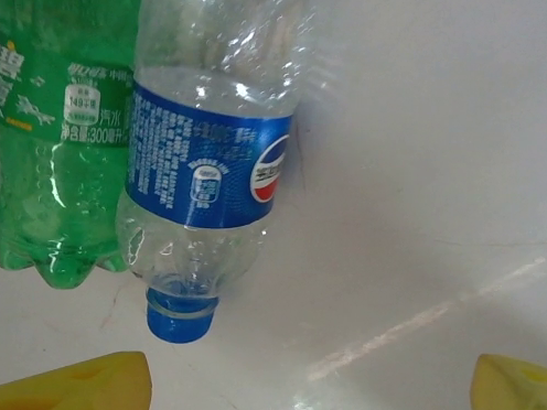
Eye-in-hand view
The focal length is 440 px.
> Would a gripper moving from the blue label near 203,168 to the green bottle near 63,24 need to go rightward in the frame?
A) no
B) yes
A) no
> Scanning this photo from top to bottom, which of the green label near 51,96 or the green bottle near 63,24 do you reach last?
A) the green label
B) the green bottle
A) the green label
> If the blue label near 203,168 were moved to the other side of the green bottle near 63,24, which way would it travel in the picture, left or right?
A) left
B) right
A) left
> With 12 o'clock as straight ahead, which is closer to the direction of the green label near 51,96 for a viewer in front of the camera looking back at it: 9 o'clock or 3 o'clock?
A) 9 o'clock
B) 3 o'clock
B) 3 o'clock
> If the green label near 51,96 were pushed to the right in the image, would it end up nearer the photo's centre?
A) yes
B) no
A) yes
